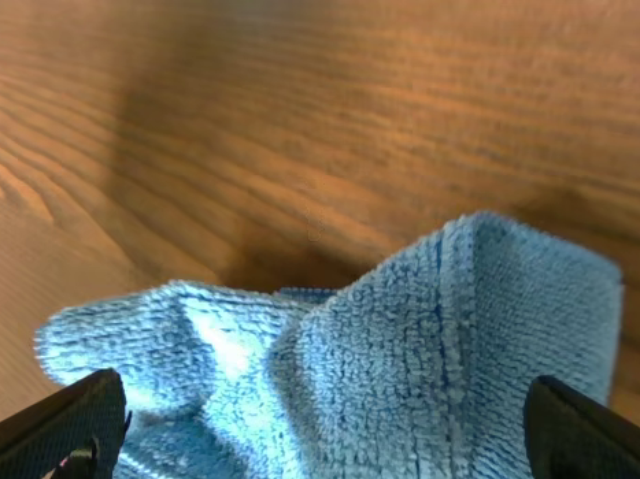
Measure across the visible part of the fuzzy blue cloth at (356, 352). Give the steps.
Real size ≈ 16.7 cm
Endpoints: (37, 352), (614, 352)
Apparent size = 614 - 37 = 577 px
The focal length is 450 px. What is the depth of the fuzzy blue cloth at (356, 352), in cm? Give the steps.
Distance from the camera = focal length · real size / apparent size = 450 · 16.7 / 577 = 13.0 cm
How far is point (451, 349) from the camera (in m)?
0.104
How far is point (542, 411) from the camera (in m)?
0.086
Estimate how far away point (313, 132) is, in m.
0.192
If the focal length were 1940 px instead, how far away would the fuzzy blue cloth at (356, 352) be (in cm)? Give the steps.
Distance from the camera = focal length · real size / apparent size = 1940 · 16.7 / 577 = 56.1 cm
